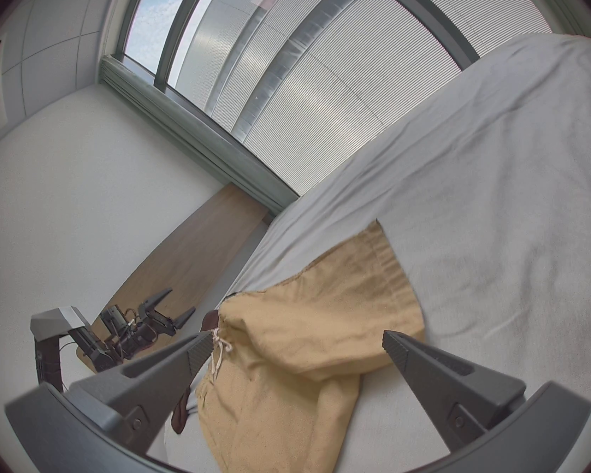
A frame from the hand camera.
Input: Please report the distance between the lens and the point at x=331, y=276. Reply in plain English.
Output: Close to 312 millimeters.
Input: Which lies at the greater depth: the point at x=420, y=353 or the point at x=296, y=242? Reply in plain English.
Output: I'd go with the point at x=296, y=242.
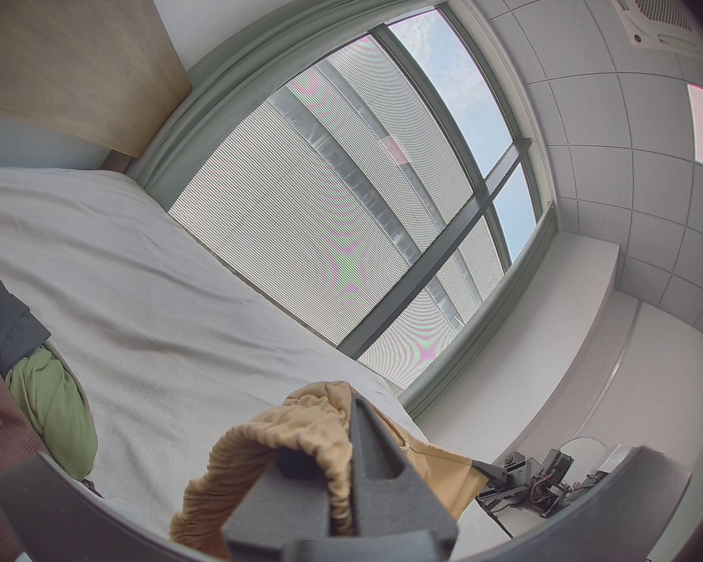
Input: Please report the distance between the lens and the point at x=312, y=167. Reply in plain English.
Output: Close to 1073 millimeters.
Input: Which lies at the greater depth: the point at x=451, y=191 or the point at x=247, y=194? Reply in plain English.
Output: I'd go with the point at x=451, y=191.
